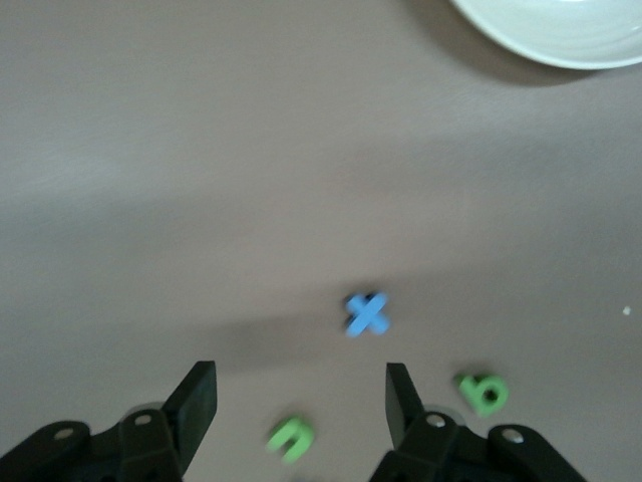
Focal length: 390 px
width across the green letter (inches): 1.0
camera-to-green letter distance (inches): 9.9
